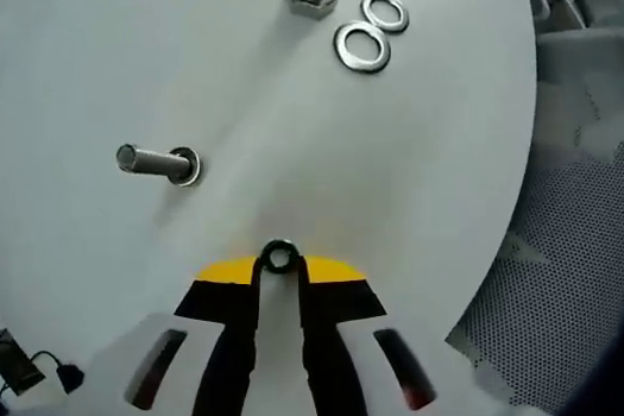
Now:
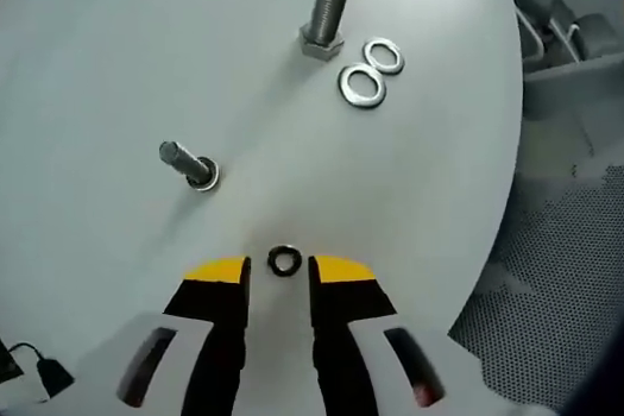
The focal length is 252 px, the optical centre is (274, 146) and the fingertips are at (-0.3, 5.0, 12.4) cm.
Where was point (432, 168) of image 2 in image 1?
[443, 139]
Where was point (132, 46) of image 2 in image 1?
[108, 33]
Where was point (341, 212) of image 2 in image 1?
[341, 196]
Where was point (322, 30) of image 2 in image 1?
out of view
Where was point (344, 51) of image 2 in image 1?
[339, 8]
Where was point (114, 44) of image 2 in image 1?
[90, 33]
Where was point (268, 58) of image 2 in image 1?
[254, 24]
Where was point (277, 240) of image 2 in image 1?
[273, 234]
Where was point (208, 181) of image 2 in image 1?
[190, 174]
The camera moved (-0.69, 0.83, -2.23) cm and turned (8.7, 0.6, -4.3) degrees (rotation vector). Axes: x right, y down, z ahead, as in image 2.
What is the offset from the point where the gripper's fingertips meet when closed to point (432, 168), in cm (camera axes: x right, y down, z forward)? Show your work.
Match in image 1: (443, 139)
Lens distortion: too large to triangulate
Depth ≈ 15.1 cm
Right of the camera ≈ 11.0 cm
Down from the camera ≈ 1.5 cm
From the fingertips = (right, down, depth) − fingertips = (11.0, 1.5, 15.1) − (-0.3, 5.0, 12.4) = (11.3, -3.5, 2.7) cm
Between the fingers? no
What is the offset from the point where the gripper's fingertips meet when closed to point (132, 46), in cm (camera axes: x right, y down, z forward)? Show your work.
Match in image 1: (108, 33)
Lens distortion: too large to triangulate
Depth ≈ 17.7 cm
Right of the camera ≈ -12.1 cm
Down from the camera ≈ -8.4 cm
From the fingertips = (right, down, depth) − fingertips = (-12.1, -8.4, 17.7) − (-0.3, 5.0, 12.4) = (-11.8, -13.4, 5.3) cm
Between the fingers? no
